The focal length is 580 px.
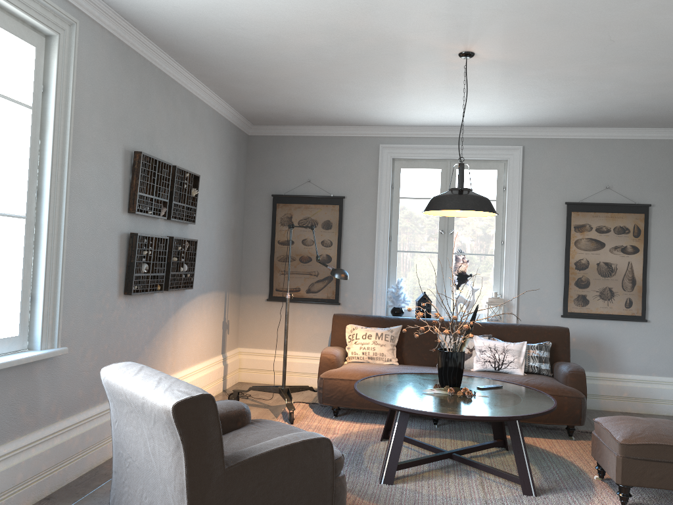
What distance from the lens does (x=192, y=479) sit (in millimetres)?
2122

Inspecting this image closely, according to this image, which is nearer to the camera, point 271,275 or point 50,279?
point 50,279

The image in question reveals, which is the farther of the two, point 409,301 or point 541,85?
point 409,301

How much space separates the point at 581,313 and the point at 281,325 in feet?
9.92

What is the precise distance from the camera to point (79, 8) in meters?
3.24

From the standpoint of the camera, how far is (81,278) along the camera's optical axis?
3379 mm

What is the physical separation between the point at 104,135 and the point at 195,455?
223 centimetres

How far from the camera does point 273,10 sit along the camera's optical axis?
11.1 ft

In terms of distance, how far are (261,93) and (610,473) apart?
12.6 ft

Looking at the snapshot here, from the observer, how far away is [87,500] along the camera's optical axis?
3044mm

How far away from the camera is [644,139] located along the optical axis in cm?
569

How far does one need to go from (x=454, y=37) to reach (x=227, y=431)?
8.77 ft

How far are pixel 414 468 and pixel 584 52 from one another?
114 inches

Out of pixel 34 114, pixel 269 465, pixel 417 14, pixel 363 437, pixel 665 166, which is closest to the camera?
pixel 269 465

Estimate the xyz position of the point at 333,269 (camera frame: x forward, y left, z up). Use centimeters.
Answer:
(465, 2, -16)

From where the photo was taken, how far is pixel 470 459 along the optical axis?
372 centimetres

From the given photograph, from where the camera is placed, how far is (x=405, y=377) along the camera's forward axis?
429 cm

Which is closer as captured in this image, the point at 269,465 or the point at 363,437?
the point at 269,465

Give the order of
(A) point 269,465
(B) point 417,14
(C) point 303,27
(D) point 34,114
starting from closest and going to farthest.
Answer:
(A) point 269,465, (D) point 34,114, (B) point 417,14, (C) point 303,27

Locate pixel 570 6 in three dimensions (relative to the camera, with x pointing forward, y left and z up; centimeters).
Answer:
(315, -126, 131)

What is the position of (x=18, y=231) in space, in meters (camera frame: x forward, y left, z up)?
(3.06, 1.67, 0.09)

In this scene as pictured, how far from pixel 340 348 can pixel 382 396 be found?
171 centimetres

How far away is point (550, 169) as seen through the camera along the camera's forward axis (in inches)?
229
